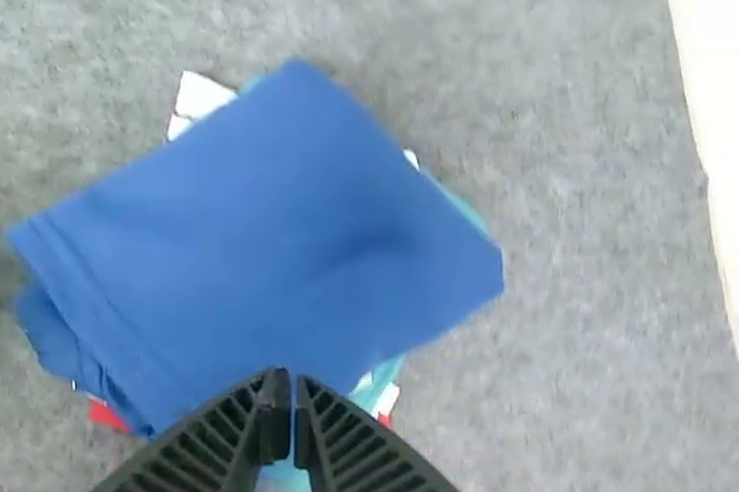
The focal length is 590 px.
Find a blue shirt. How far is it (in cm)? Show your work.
Pixel: (265, 251)
Endpoints: (66, 378), (415, 168)
Size in pixels = sqrt((415 - 66)^2 + (378 - 168)^2) = 407 px
Physical size ≈ 17.0 cm
Depth = focal length * physical size / size in pixels = 590 * 17.0 / 407 = 24.6 cm
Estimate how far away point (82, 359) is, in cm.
23.4
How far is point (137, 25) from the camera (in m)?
0.315
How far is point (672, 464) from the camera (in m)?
0.387
